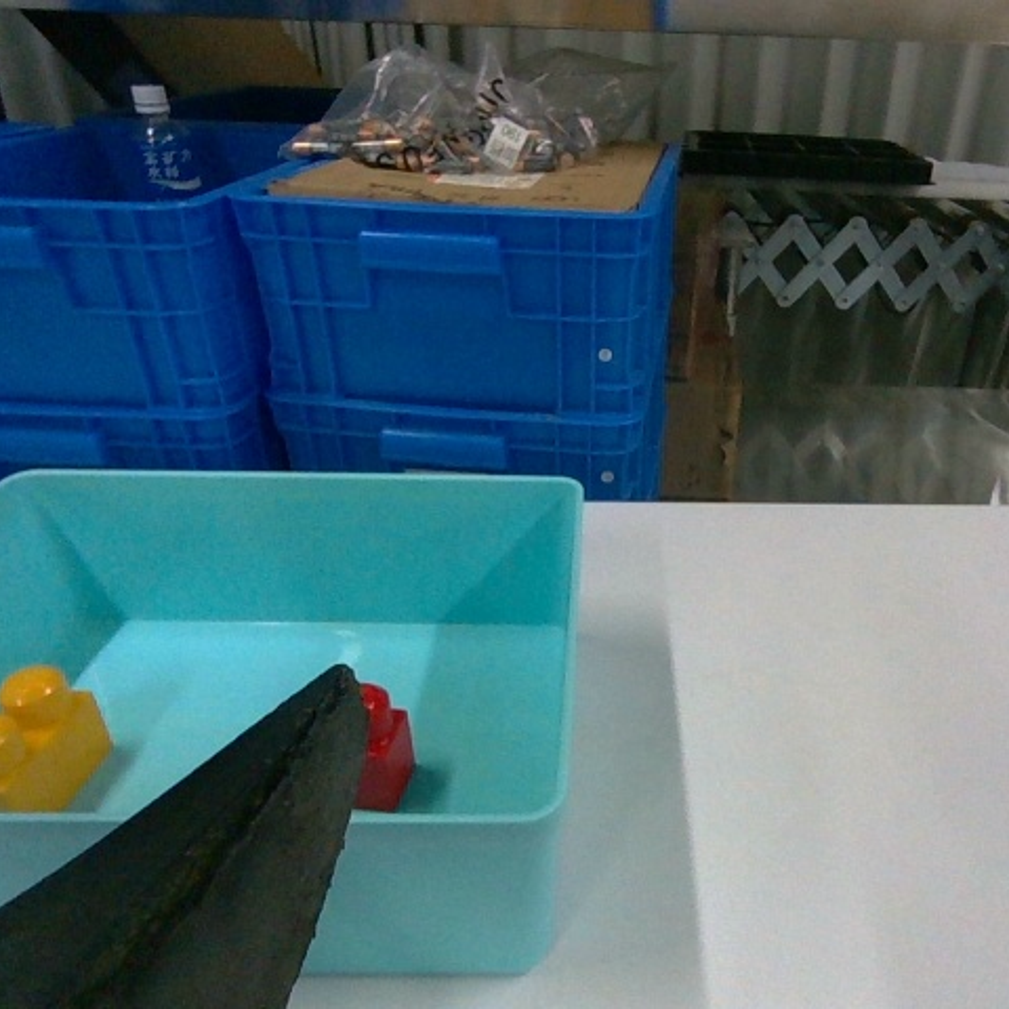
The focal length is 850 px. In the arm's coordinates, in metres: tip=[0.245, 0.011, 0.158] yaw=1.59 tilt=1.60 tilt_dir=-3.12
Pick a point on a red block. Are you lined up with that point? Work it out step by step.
Red block: pixel (387, 749)
Going straight down, the gripper lands: below the picture
Gap right in the picture ≈ -0.115 m
Gap up in the picture ≈ 0.204 m
Picture right, in the arm's axes = (cos(yaw), sin(yaw)) = (cos(1.59), sin(1.59)) = (-0.019, 1.000)
Picture up, in the arm's axes = (-sin(yaw), cos(yaw)) = (-1.000, -0.019)
Move = gap right × picture right + gap up × picture up = -0.115 × (-0.019, 1.000) + 0.204 × (-1.000, -0.019) = (-0.202, -0.119) m
Target = tip + move = (0.245, 0.011) + (-0.202, -0.119) = (0.043, -0.108) m
Distance to move = √((-0.202)² + (-0.119)²) = 0.234 m
Lined up (within 0.02 m)? 0.234 ≥ 0.02, so no
